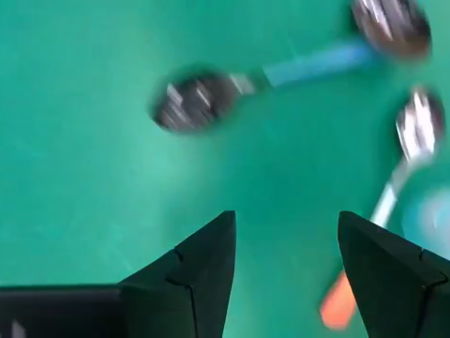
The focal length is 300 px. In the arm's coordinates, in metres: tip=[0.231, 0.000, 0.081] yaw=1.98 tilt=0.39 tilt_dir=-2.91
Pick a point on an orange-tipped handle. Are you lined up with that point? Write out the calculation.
Orange-tipped handle: pixel (338, 306)
Going straight down, the gripper lands at: (267, 207)
Gap right in the image: about 0.045 m
Gap up in the image: about -0.061 m
Image right, in the arm's axes = (cos(yaw), sin(yaw)) = (cos(1.98), sin(1.98)) = (-0.398, 0.917)
Image up, in the arm's axes = (-sin(yaw), cos(yaw)) = (-0.917, -0.398)
Move = gap right * image right + gap up * image up = 0.045 * (-0.398, 0.917) + (-0.061) * (-0.917, -0.398) = (0.038, 0.066) m
Goal = tip + move = (0.231, 0.000) + (0.038, 0.066) = (0.269, 0.066) m
Length of the move = sqrt(0.038^2 + 0.066^2) = 0.076 m
Lined up (within 0.02 m)? 0.076 >= 0.02, so no
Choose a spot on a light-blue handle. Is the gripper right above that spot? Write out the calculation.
Light-blue handle: pixel (343, 57)
Going straight down, the gripper lands at: (267, 207)
Gap right in the image: about 0.049 m
Gap up in the image: about 0.095 m
Image right, in the arm's axes = (cos(yaw), sin(yaw)) = (cos(1.98), sin(1.98)) = (-0.398, 0.917)
Image up, in the arm's axes = (-sin(yaw), cos(yaw)) = (-0.917, -0.398)
Move = gap right * image right + gap up * image up = 0.049 * (-0.398, 0.917) + 0.095 * (-0.917, -0.398) = (-0.107, 0.007) m
Goal = tip + move = (0.231, 0.000) + (-0.107, 0.007) = (0.124, 0.007) m
Length of the move = sqrt((-0.107)^2 + 0.007^2) = 0.107 m
Lined up (within 0.02 m)? 0.107 >= 0.02, so no
